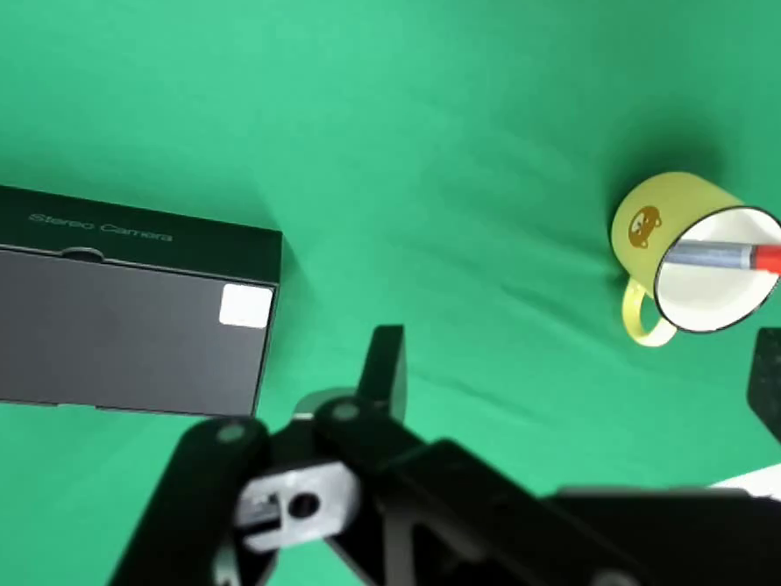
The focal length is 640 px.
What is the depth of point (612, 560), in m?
0.073
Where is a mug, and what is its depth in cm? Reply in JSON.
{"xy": [681, 205], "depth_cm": 42.2}
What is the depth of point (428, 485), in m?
0.088
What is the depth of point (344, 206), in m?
0.435
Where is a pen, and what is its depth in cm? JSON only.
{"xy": [727, 256], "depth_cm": 43.3}
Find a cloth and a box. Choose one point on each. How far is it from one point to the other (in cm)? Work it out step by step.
Cloth: at (458, 129), depth ≈ 42.6 cm
Box: at (81, 305), depth ≈ 35.0 cm
Gap in the image plane ≈ 23.4 cm
Depth gap = 42.6 - 35.0 = 7.6 cm
Total distance = sqrt(gap in the image plane^2 + depth gap^2) = sqrt(23.4^2 + 7.6^2) = 24.6 cm
